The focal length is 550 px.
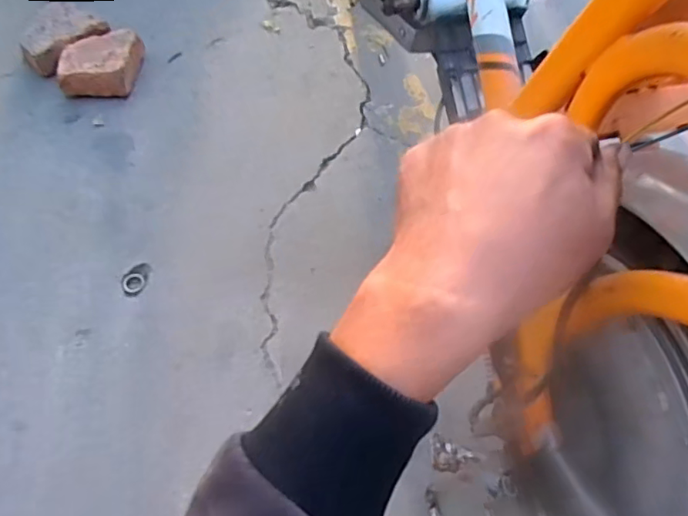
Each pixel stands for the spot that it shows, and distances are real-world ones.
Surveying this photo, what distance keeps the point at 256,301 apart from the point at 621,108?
0.488 metres

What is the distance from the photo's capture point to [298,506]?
0.649ft

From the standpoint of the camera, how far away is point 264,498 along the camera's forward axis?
0.663ft

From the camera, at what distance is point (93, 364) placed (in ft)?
2.188

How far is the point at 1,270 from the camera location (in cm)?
74.2

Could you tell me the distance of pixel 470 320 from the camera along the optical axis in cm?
20.8

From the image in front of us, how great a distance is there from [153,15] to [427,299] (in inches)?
40.12

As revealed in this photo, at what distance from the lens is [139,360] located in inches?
26.61

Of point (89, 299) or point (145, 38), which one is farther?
point (145, 38)

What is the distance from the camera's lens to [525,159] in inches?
9.14

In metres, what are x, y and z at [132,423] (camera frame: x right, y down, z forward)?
(-0.254, 0.198, 0.642)

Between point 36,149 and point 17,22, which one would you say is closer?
point 36,149

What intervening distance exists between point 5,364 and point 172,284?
0.226 metres

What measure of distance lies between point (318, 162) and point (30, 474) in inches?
22.44

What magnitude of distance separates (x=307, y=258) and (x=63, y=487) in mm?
404

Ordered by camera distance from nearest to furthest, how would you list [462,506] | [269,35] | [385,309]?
[385,309] < [462,506] < [269,35]

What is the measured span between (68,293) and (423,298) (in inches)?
25.94

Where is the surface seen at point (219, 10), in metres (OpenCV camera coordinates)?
(-0.240, -0.479, 1.046)

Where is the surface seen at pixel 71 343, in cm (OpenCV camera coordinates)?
(-34.9, 11.0, 68.1)

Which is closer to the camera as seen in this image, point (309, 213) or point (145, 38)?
point (309, 213)

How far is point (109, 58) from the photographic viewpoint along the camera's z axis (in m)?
0.887

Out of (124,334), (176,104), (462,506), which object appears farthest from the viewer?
(176,104)

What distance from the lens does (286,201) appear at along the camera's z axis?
0.818 metres
